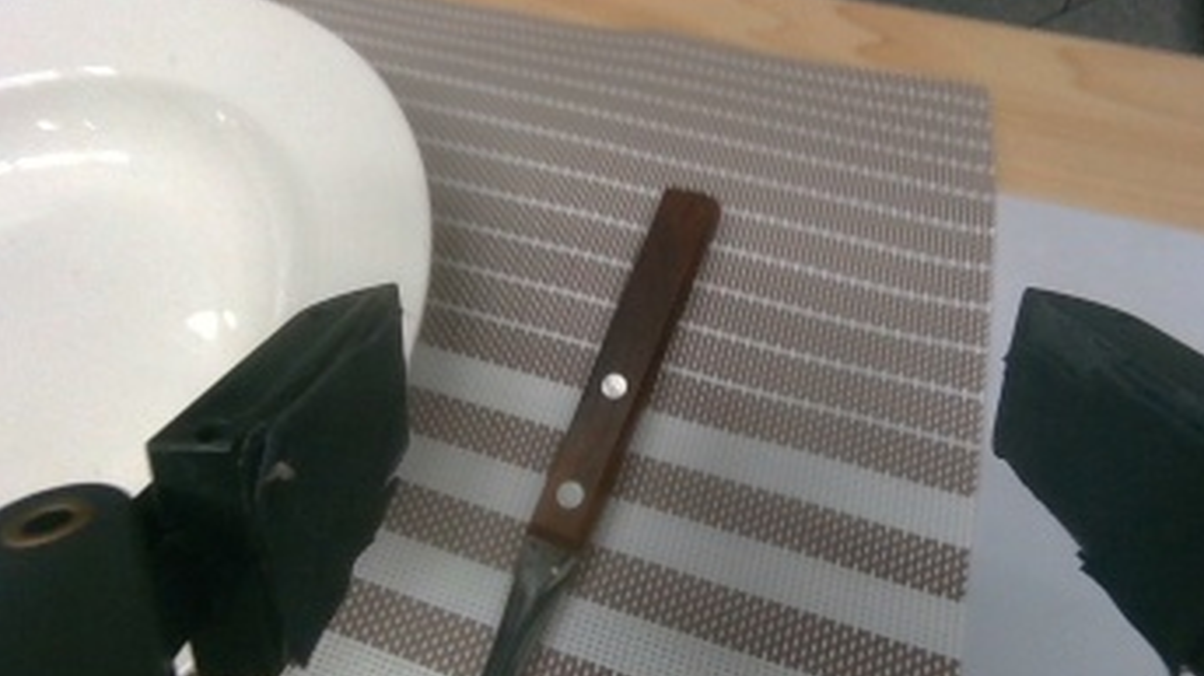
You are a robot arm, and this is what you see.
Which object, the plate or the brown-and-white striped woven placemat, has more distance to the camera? The plate
